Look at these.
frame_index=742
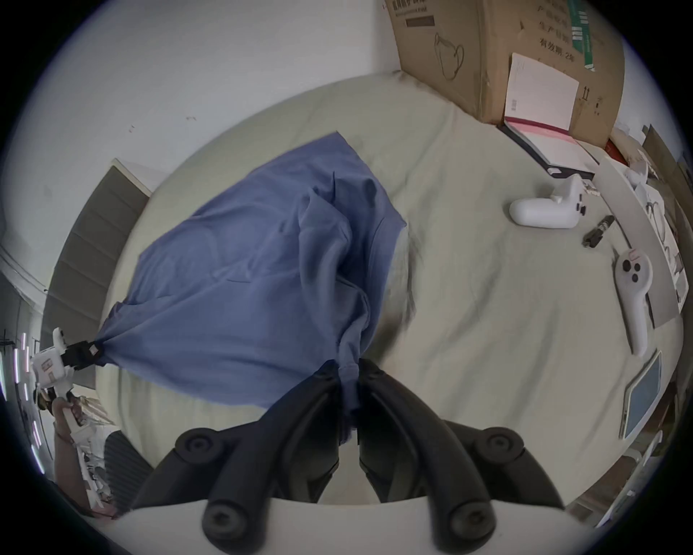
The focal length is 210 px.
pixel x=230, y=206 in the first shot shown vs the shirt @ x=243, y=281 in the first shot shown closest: The shirt @ x=243, y=281 in the first shot shown.
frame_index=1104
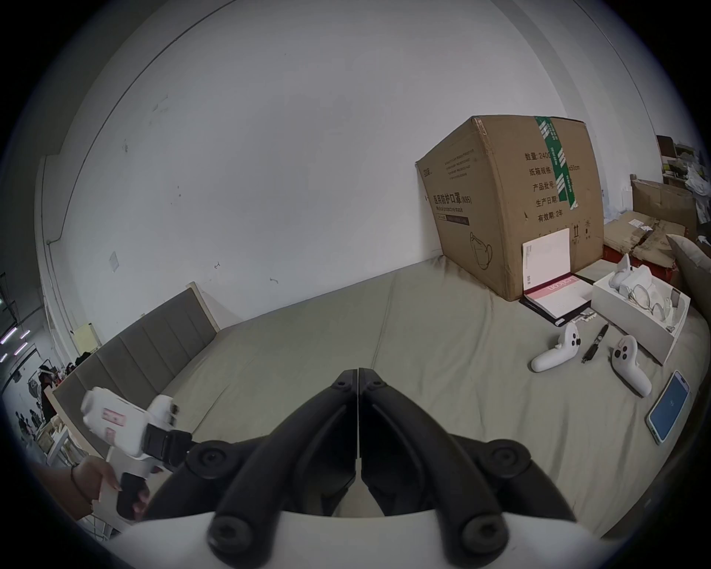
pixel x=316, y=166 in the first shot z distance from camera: 0.268 m.
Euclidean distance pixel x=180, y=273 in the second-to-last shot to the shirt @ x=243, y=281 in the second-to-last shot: 0.158 m.
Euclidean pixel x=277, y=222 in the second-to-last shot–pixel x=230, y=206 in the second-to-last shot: 0.123 m.
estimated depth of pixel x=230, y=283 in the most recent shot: 1.167 m.
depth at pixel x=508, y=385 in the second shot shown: 0.284 m.
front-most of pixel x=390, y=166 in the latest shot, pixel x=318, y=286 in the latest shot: Pixel x=390, y=166 in the latest shot.
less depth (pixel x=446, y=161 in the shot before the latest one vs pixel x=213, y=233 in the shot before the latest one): Pixel x=446, y=161 in the shot before the latest one.
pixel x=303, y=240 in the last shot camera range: 1.075 m.
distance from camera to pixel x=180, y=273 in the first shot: 0.271 m.
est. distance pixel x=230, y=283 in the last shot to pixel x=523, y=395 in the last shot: 1.420 m.
